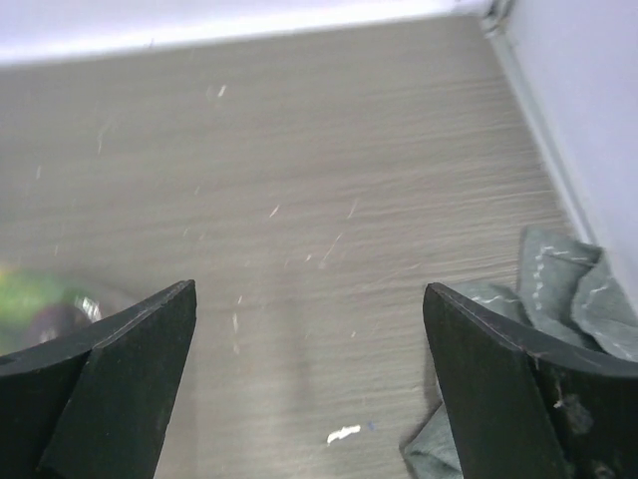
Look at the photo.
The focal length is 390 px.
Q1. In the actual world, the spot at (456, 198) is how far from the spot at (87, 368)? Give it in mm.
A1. roughly 443 millimetres

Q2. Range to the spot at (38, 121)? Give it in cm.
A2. roughly 54.7 centimetres

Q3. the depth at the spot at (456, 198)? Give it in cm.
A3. roughly 45.9 centimetres

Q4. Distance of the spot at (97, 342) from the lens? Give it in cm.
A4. roughly 8.9 centimetres

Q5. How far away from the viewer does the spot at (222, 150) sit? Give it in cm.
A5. roughly 50.6 centimetres

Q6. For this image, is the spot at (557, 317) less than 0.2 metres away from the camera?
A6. no

